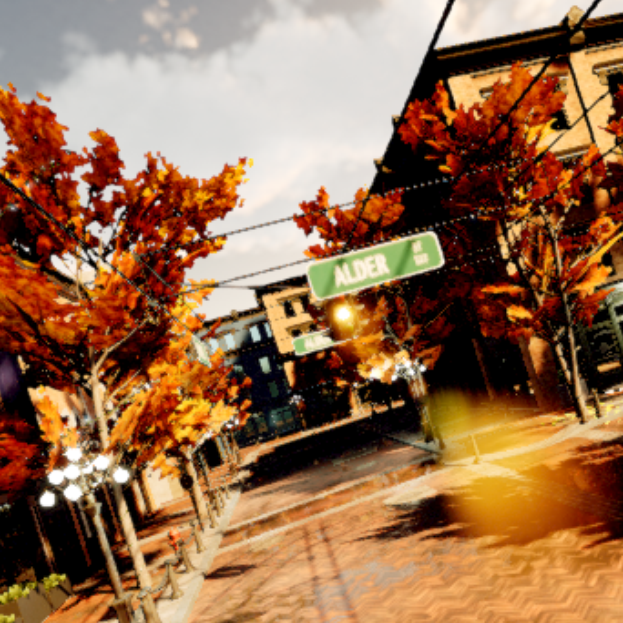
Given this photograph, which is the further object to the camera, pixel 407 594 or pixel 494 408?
pixel 494 408

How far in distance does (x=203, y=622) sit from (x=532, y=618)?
266 inches

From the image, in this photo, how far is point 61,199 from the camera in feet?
50.1

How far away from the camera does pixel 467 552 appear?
9562 mm

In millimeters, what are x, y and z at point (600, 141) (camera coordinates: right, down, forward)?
(11409, -6662, 22196)

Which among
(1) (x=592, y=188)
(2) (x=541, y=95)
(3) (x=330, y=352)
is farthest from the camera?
(3) (x=330, y=352)

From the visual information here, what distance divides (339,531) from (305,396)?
147 ft

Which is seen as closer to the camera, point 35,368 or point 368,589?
point 368,589

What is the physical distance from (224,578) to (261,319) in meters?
58.4

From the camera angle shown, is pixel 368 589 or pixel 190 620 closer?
pixel 368 589

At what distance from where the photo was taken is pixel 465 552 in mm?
9596

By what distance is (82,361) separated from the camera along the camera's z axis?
16435mm

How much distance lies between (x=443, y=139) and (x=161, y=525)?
1881 cm

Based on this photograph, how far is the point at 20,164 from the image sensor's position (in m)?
15.1

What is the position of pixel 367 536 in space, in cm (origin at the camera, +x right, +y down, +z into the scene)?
(130, 515, 1281)

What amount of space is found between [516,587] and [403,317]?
63.4 ft

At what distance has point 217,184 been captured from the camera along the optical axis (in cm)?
1622

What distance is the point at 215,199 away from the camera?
16524mm

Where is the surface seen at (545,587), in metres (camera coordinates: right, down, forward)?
(3.20, 3.77, 7.23)

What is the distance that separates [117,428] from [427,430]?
13424mm

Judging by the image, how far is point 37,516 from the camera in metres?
17.5

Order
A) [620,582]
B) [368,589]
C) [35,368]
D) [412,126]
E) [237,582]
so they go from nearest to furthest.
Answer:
[620,582], [368,589], [237,582], [35,368], [412,126]

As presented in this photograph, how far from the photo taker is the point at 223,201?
16.7 meters
